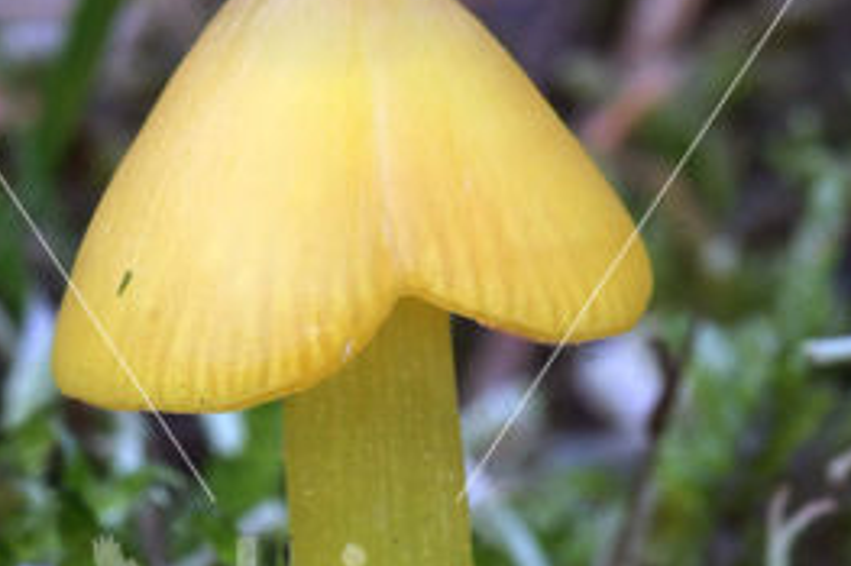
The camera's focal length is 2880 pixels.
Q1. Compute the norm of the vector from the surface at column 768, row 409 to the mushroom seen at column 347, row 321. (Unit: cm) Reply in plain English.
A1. A straight line from the surface at column 768, row 409 to the mushroom seen at column 347, row 321 would be 8 cm long.

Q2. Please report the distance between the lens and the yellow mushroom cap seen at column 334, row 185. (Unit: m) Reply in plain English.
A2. The camera sees the yellow mushroom cap seen at column 334, row 185 at a depth of 0.12 m.

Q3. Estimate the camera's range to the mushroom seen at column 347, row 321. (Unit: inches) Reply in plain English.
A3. From the lens, the mushroom seen at column 347, row 321 is about 5 in away.

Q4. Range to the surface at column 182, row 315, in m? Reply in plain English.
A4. From the viewpoint of this photo, the surface at column 182, row 315 is 0.12 m away.

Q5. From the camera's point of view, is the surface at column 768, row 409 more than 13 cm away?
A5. Yep

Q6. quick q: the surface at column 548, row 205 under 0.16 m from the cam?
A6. Yep

